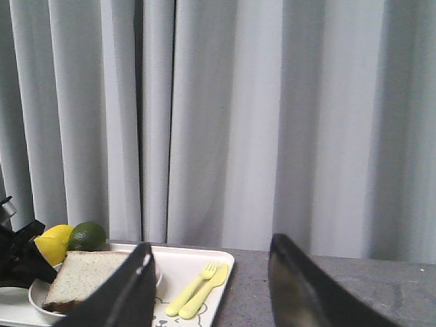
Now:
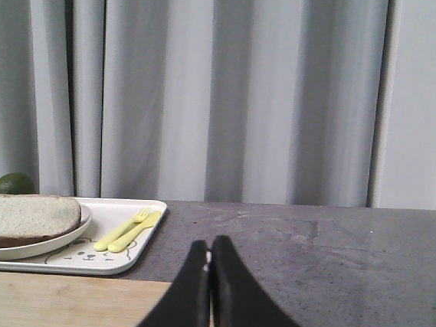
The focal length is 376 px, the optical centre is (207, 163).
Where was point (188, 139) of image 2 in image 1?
[255, 186]
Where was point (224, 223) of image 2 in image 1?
hidden
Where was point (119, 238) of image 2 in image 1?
[190, 300]
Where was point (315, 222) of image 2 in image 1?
[398, 285]
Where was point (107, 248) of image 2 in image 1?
[178, 313]
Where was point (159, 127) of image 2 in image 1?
[224, 172]
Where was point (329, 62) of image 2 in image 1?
[408, 106]
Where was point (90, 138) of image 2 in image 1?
[157, 186]
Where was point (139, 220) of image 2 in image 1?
[207, 277]
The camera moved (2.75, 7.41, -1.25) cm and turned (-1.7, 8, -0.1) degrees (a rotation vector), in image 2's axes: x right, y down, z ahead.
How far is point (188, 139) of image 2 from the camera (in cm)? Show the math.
Match in image 1: (255, 186)
Lens distortion: small
With the camera's turn undone = (255, 186) rotated by (1.7, -8, 0.1) degrees = (202, 175)
Disparity in y = 175 − 139 = 36 px
Pixels from centre = 175 − 163 = 12 px
Depth = (focal length × move down − pixels from centre × move ahead) / disparity = (376 × 7.41 − 12 × (-1.25)) / 36 = (2786.16 − (-15)) / 36 = 2801.16 / 36 = 77.8 cm
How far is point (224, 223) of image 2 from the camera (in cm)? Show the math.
Match in image 1: hidden, so can't triangulate
Depth ≈ 65.5 cm
